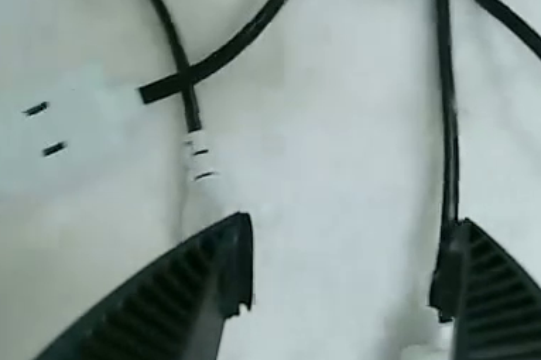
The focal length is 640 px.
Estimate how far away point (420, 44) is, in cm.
19.4
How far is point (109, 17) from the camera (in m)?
0.19
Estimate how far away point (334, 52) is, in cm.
19.3
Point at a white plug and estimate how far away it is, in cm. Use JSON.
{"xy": [37, 137], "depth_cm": 19.0}
